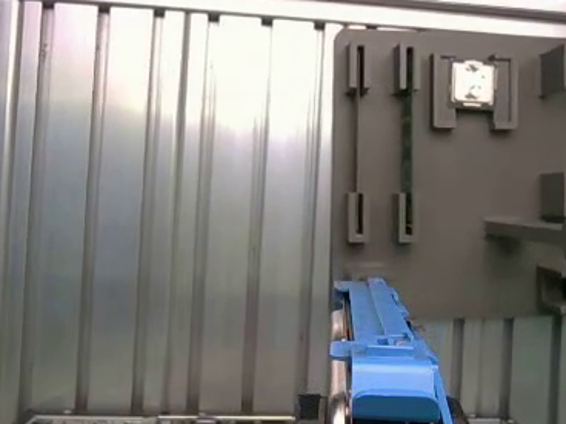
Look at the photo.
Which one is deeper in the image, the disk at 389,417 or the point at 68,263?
the point at 68,263
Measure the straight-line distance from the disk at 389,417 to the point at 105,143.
about 37.6 centimeters
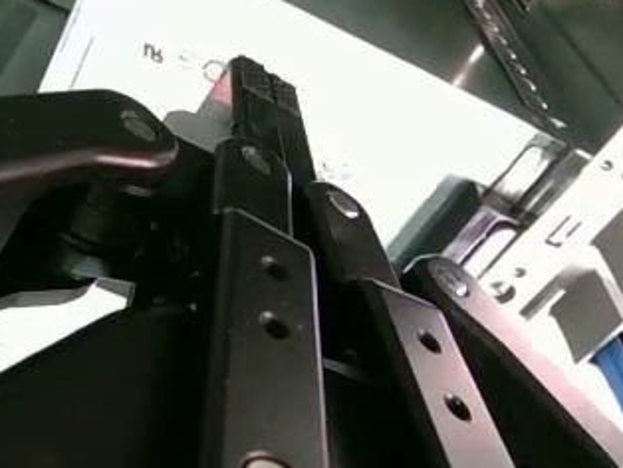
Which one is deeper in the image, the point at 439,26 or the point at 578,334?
the point at 578,334
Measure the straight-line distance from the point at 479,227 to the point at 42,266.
about 15.0 centimeters
